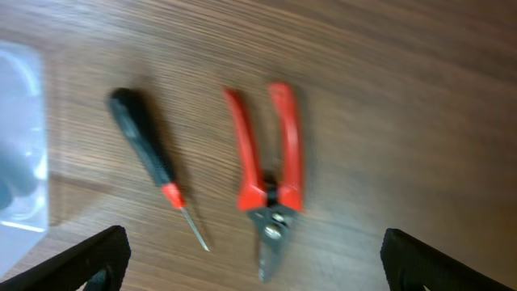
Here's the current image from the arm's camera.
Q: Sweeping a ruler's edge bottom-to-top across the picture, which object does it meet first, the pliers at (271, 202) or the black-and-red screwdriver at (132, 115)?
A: The pliers.
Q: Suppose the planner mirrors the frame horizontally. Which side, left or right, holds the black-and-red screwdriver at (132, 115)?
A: Right.
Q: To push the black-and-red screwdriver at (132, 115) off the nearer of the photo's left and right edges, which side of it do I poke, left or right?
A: Right.
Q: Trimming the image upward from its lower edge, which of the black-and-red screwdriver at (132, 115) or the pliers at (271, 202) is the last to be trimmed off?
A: The black-and-red screwdriver.
